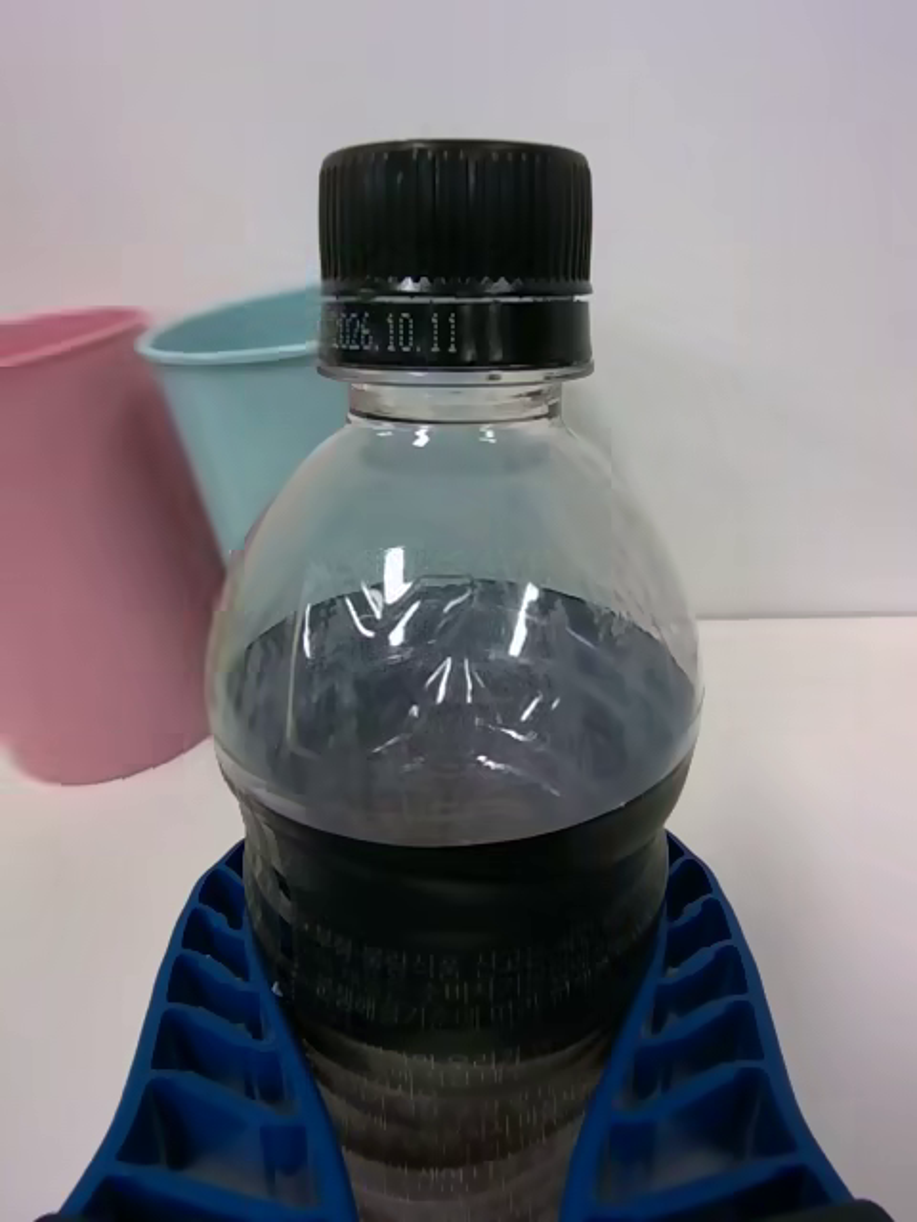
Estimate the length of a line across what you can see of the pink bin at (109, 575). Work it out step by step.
Actual span ≈ 26.5 cm
Edge pixels: (110, 310), (110, 778)
Span in the image = 778 - 310 = 468 px
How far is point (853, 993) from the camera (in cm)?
26.2
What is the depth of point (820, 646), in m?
0.436
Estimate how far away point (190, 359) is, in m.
0.261
